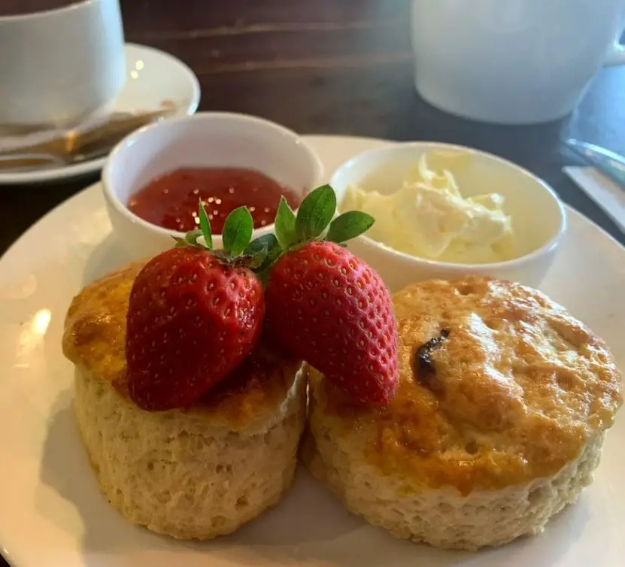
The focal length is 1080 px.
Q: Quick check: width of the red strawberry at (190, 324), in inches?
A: 1.1 in
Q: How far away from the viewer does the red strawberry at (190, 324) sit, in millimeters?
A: 219 mm
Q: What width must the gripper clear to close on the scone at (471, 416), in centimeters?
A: 6.9 cm
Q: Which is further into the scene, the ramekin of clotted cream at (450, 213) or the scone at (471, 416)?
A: The ramekin of clotted cream
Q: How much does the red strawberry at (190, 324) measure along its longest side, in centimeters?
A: 4.5 cm
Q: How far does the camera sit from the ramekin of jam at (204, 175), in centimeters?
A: 33.7 cm
